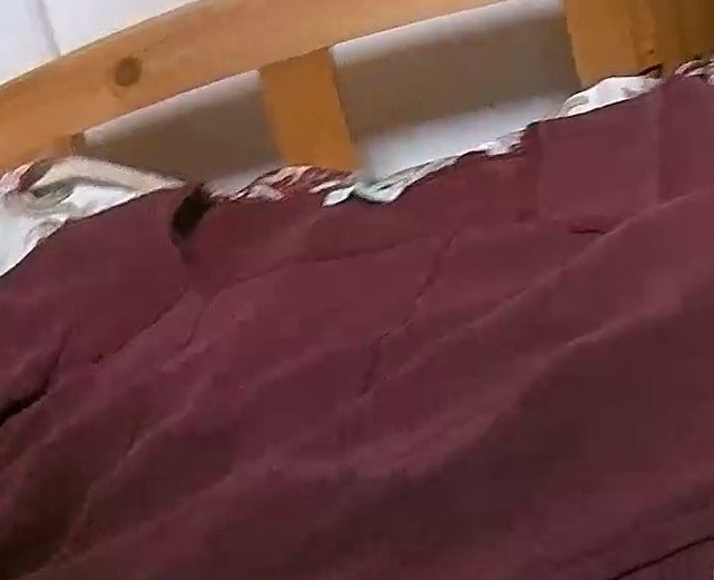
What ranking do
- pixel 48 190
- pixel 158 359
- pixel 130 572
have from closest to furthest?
pixel 130 572, pixel 158 359, pixel 48 190

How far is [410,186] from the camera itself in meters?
0.46

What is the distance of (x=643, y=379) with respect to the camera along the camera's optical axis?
9.19 inches

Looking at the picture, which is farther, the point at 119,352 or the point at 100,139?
the point at 100,139

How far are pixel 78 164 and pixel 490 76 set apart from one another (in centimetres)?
28.3

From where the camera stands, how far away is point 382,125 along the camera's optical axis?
53.0 cm

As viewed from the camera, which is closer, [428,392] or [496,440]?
[496,440]

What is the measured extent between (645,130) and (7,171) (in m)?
0.43

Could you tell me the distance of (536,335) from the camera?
264mm

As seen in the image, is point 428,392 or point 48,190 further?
point 48,190

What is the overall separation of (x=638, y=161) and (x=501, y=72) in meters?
0.17

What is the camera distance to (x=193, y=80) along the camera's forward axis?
1.710 ft

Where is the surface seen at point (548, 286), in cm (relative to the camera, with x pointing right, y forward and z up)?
(6.3, 27.2, 0.2)

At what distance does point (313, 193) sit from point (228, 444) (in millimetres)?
215

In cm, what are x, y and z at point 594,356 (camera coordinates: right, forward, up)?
(7.1, 24.3, -1.9)

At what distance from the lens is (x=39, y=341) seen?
44.6cm

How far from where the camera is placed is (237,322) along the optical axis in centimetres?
37.7

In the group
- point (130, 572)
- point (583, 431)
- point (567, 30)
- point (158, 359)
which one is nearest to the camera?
point (583, 431)

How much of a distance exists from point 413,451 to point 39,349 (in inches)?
10.85

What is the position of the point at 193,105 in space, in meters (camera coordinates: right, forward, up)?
(-0.110, 0.541, 0.125)

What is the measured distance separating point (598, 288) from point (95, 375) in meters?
0.26

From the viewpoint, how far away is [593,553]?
0.671 feet

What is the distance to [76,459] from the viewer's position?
0.34m
